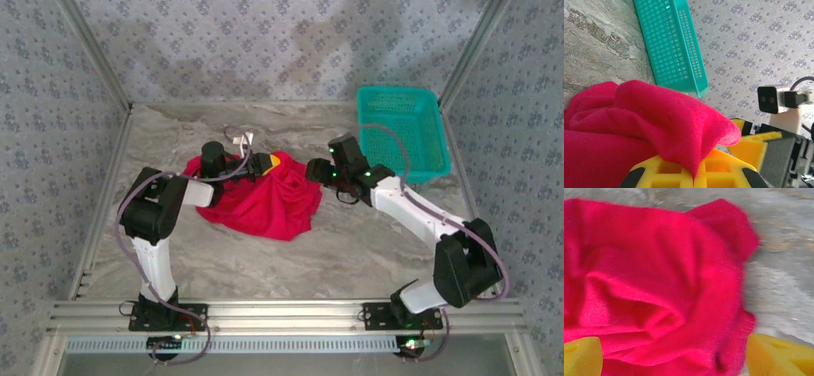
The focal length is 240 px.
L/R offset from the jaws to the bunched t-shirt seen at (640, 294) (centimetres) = 2.3 left
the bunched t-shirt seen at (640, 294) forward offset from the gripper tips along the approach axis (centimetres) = 7.3
